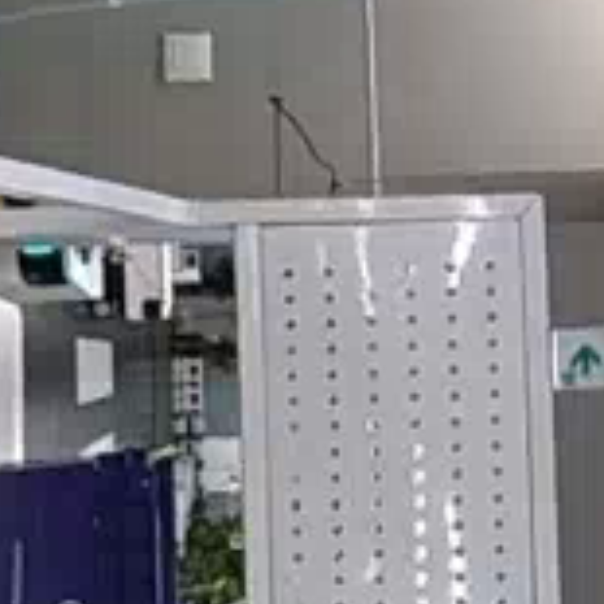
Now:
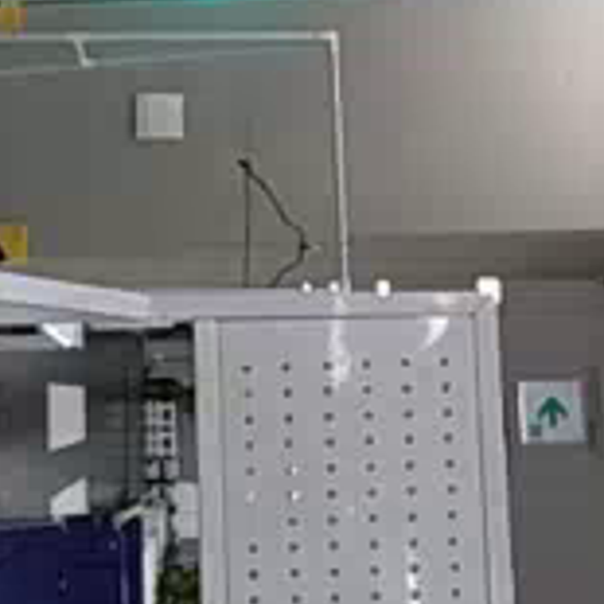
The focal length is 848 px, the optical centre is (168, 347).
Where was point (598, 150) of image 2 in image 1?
out of view
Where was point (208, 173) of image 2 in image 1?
[238, 115]
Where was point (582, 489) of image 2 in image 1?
out of view
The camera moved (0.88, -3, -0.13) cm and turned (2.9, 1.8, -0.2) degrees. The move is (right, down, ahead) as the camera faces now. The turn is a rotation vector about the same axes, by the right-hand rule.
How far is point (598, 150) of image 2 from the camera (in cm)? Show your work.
Same point in image 1: out of view, so can't triangulate
Depth ≈ 217.6 cm
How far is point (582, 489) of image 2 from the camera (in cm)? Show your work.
Same point in image 1: out of view, so can't triangulate
Depth ≈ 309.4 cm
